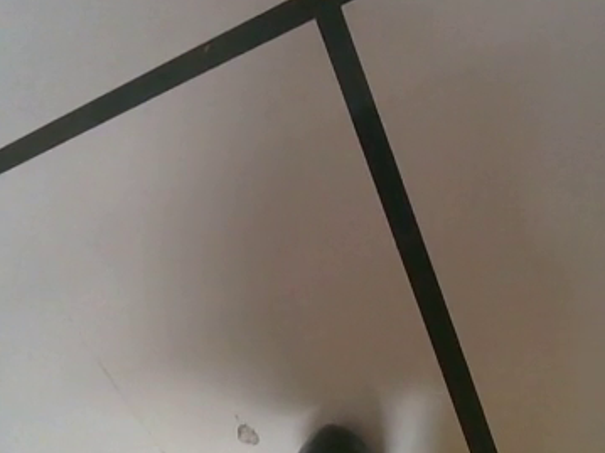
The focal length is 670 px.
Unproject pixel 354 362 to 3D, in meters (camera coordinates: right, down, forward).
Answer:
(0.008, 0.021, 0.101)

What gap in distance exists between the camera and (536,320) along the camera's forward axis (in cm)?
9.0

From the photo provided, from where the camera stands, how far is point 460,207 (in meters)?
0.09

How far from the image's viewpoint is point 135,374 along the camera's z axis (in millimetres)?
116

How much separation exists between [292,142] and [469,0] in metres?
0.03

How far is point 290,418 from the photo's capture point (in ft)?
0.35

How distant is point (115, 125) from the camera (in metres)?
0.11

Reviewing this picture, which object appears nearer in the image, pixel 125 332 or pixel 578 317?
pixel 578 317

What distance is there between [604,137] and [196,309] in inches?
2.59

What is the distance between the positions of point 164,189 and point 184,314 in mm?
21

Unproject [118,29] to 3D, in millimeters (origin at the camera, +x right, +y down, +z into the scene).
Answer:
(-29, -31, 106)

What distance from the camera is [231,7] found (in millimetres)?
99

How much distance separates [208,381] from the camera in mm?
111

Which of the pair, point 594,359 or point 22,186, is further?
point 22,186

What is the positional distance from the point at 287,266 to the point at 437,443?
35mm

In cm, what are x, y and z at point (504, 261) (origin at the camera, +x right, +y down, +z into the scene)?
(2.8, 0.5, 9.0)

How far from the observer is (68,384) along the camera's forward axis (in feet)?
0.40

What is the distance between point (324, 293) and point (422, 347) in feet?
0.05

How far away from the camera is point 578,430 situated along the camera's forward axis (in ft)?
0.30

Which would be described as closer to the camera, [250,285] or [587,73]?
[587,73]
